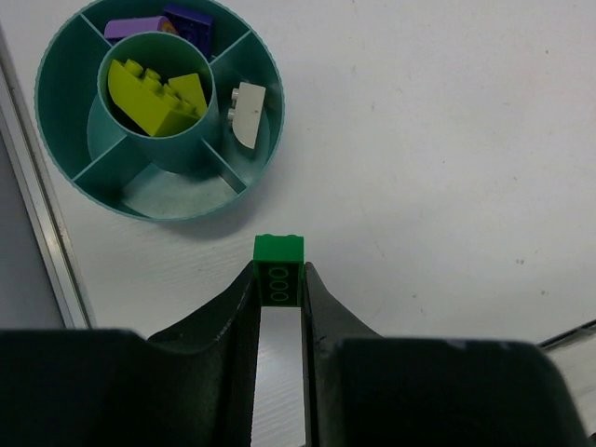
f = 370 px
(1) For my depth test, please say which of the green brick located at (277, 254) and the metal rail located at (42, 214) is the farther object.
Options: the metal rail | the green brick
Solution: the metal rail
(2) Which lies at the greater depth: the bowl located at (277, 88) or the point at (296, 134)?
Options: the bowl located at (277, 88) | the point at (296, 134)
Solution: the point at (296, 134)
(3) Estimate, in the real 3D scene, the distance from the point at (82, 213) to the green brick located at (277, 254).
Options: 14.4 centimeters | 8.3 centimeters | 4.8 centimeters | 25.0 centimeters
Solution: 25.0 centimeters
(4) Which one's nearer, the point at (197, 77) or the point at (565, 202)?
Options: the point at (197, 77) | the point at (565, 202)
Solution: the point at (197, 77)
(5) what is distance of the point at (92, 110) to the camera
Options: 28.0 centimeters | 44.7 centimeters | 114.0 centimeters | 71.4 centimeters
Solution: 28.0 centimeters
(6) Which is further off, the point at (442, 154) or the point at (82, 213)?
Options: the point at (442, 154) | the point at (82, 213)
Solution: the point at (442, 154)
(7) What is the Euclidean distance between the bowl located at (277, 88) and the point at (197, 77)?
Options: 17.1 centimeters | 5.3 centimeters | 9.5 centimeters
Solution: 5.3 centimeters
